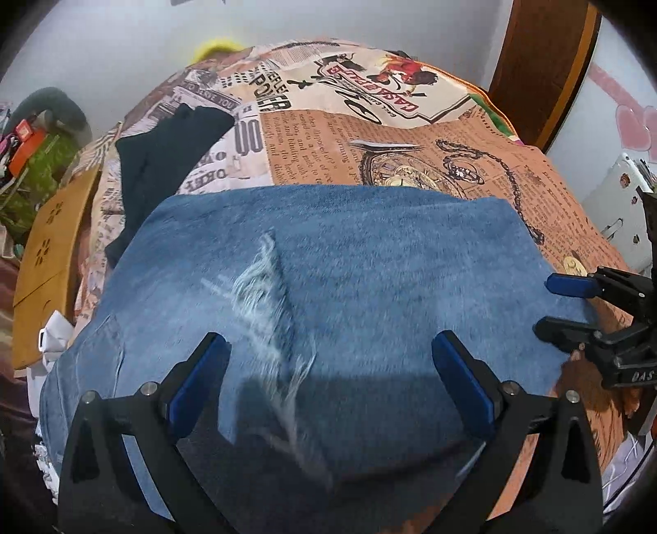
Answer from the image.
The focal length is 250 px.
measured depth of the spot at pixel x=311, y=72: 460 millimetres
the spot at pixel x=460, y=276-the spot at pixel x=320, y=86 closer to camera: The spot at pixel x=460, y=276
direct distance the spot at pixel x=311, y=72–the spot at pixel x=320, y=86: 200 millimetres
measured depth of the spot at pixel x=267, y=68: 454 millimetres
